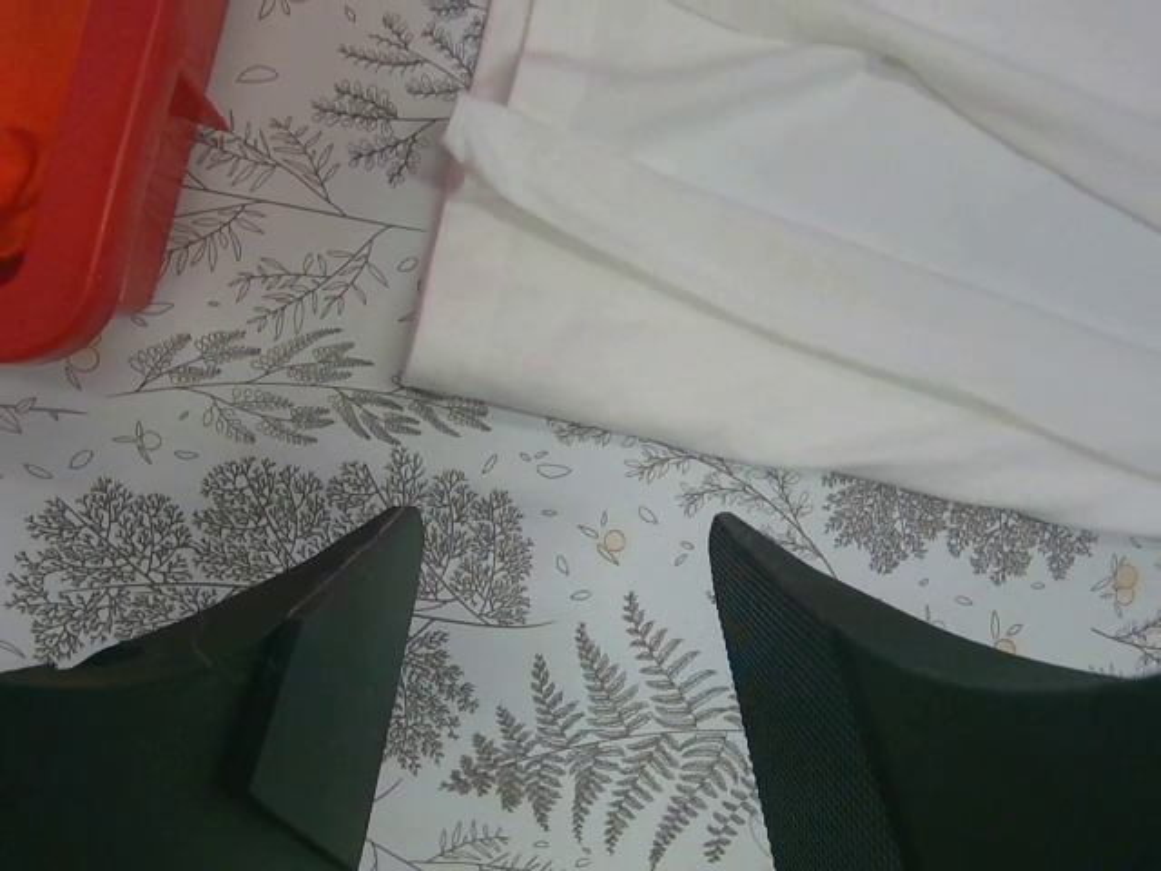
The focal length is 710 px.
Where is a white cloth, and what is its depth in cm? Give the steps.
Location: (722, 244)
Edge pixels: (773, 464), (868, 55)
Size in the image = sqrt((868 - 773)^2 + (464 - 55)^2) = 420 px
Physical size: about 14.7 cm
Depth = focal length * physical size / size in the image = 710 * 14.7 / 420 = 24.9 cm
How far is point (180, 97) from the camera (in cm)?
17.4
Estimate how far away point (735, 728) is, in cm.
25.3
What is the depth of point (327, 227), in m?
0.217
